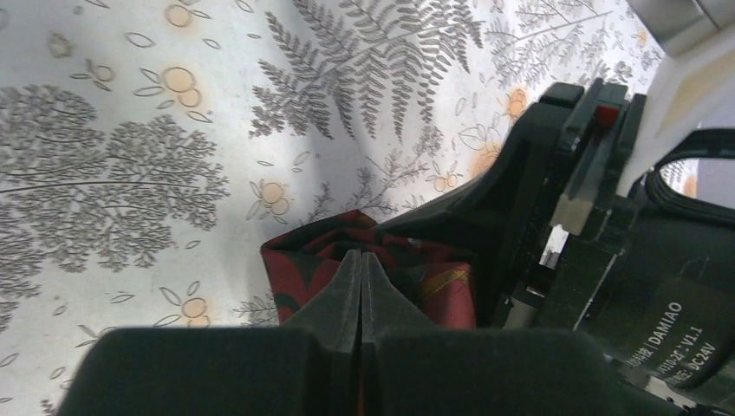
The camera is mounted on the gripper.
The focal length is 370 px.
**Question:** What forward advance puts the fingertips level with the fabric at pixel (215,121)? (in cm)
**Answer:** 4.8 centimetres

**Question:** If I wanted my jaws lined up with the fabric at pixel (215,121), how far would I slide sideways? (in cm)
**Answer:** Left by 6.3 centimetres

